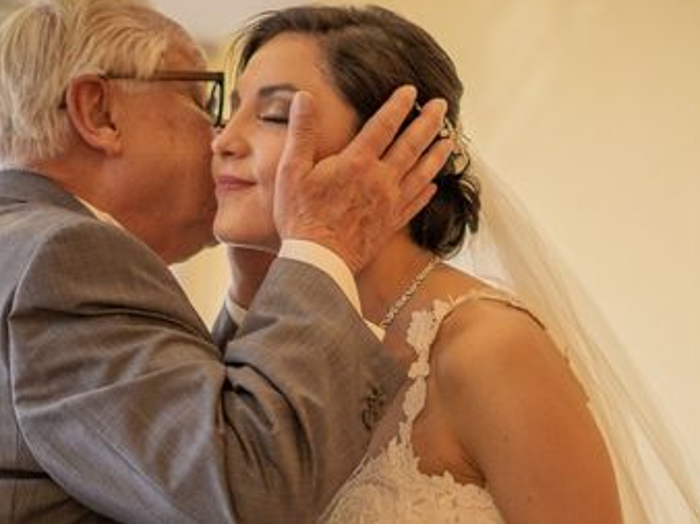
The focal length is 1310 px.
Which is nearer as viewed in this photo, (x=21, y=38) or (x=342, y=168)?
(x=342, y=168)

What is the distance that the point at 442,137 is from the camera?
1891 mm

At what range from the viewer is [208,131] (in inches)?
82.6

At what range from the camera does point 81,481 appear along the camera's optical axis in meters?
1.50

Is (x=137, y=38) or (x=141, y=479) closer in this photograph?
(x=141, y=479)

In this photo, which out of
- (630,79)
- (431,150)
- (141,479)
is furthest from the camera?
(630,79)

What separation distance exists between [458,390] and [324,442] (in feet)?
1.07

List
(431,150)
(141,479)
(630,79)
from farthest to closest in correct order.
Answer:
(630,79) > (431,150) > (141,479)

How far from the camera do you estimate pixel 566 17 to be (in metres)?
3.93

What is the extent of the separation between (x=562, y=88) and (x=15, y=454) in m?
2.67

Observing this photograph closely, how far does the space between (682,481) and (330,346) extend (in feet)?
2.29

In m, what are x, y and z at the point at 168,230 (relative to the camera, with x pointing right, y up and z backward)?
(-0.29, 0.05, -2.09)

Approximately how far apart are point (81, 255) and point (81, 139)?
1.43ft

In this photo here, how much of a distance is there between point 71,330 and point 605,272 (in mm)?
2417

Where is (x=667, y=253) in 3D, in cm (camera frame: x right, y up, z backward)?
(86, 2, -354)

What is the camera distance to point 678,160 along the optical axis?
355cm

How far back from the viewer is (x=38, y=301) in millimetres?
1537

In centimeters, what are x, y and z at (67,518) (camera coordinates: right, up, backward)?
(-34, -31, -159)

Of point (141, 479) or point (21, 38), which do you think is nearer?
point (141, 479)

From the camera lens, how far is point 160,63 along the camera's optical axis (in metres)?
2.05

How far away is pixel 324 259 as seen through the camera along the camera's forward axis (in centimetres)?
157

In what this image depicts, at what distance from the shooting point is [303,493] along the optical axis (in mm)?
1441

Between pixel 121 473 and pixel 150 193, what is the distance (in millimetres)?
666
